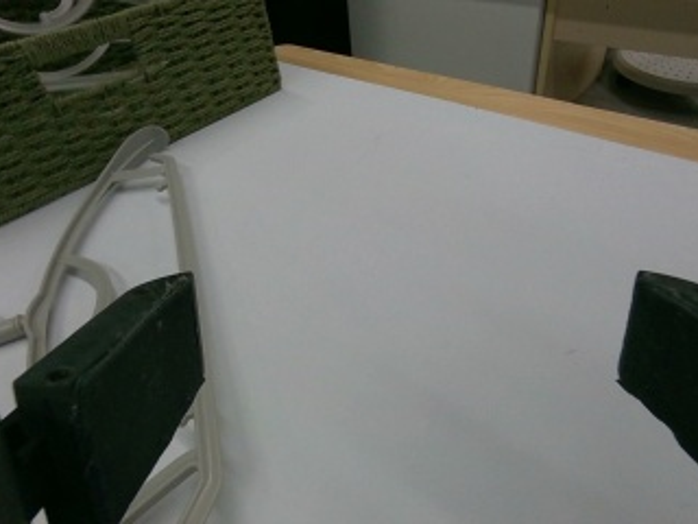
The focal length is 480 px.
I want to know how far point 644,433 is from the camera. around 205 mm
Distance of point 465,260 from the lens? around 302 mm
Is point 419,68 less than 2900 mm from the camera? yes
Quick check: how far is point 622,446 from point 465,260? around 137 mm
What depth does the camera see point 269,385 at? around 252 mm
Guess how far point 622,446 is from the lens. around 202 mm
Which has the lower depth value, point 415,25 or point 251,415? point 251,415
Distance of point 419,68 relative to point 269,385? around 1576 mm
